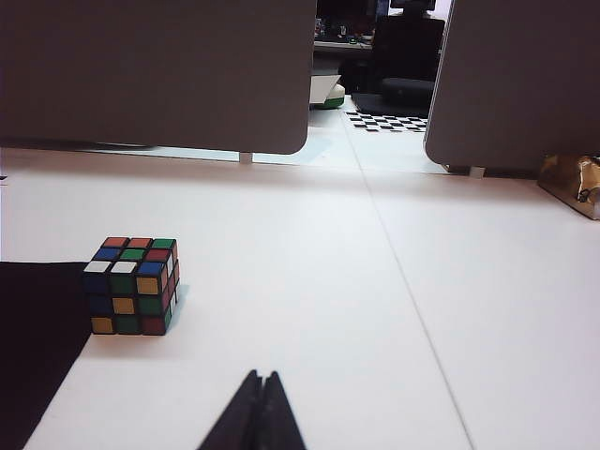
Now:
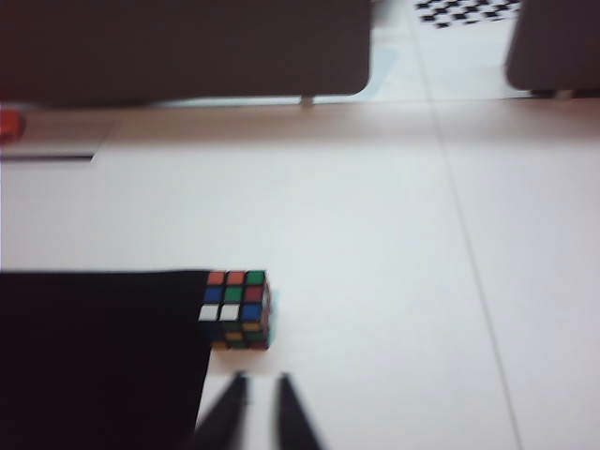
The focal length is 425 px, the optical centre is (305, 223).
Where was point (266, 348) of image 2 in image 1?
[163, 333]
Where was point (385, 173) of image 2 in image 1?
[317, 209]
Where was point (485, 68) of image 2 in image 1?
[408, 155]
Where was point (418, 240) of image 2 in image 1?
[348, 255]
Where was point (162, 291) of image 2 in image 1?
[46, 279]
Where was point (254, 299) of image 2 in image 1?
[157, 259]
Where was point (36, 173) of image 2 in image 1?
out of view
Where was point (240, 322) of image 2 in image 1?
[134, 277]
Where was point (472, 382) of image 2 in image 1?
[407, 370]
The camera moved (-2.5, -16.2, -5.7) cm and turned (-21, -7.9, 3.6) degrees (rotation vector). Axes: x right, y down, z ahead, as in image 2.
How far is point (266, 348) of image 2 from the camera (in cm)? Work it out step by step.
In image 1: (163, 333)
Lens distortion: small
Without the rotation = (163, 333) rotated by (21, 7.9, -3.6) degrees = (231, 180)
Shift in y = 180 − 348 = -168 px
Pixels from centre = 180 − 223 = -43 px
Depth = (focal length × move down − pixels from centre × move ahead) ÷ shift = (425 × (-16.2) − (-43) × (-5.7)) ÷ (-168) = (-6885 − 245.1) ÷ (-168) = -7130.1 ÷ (-168) = 42.4 cm
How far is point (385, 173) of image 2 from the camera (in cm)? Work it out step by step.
In image 1: (317, 209)
Lens distortion: small
Without the rotation = (317, 209) rotated by (21, 7.9, -3.6) degrees = (374, 39)
Shift in y = 39 − 173 = -134 px
Pixels from centre = 39 − 223 = -184 px
Depth = (focal length × move down − pixels from centre × move ahead) ÷ shift = (425 × (-16.2) − (-184) × (-5.7)) ÷ (-134) = (-6885 − 1048.8) ÷ (-134) = -7933.8 ÷ (-134) = 59.2 cm
